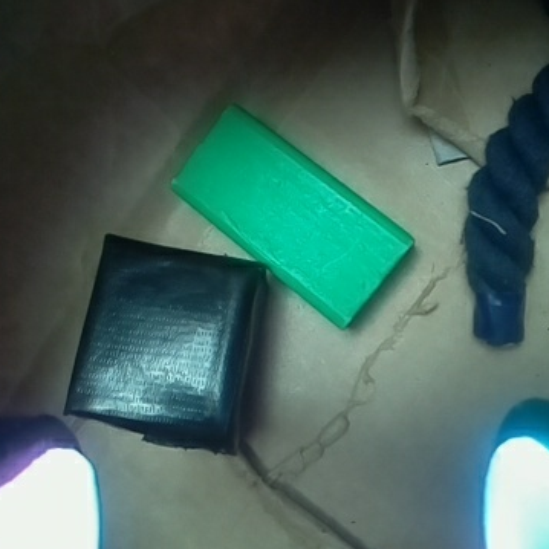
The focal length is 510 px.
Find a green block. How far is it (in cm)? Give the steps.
Location: (295, 213)
Endpoints: (201, 142), (380, 286)
Apparent size = √((380 - 201)² + (286 - 142)²) = 230 px
True size ≈ 6.1 cm
Depth = focal length × true size / apparent size = 510 × 6.1 / 230 = 13.5 cm
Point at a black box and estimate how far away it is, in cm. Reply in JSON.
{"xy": [168, 340], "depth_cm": 12.2}
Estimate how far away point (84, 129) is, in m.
0.134
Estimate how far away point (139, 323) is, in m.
0.123
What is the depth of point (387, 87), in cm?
14.0
